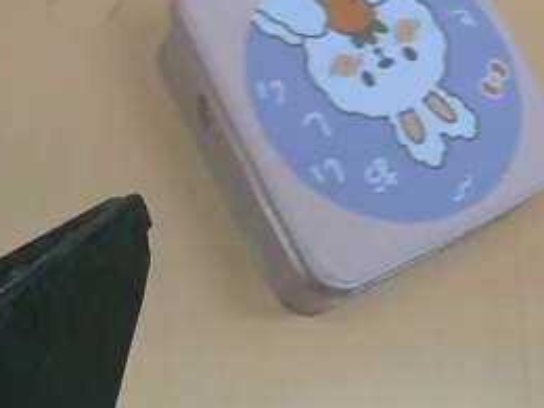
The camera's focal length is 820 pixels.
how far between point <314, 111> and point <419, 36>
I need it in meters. 0.082 m
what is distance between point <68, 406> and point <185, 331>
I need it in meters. 0.307 m
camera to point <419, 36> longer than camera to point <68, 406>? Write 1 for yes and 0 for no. 1
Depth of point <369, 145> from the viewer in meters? 0.411 m
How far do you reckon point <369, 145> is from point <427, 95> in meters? 0.049 m
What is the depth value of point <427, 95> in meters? 0.431 m
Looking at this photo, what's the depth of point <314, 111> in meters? 0.409 m
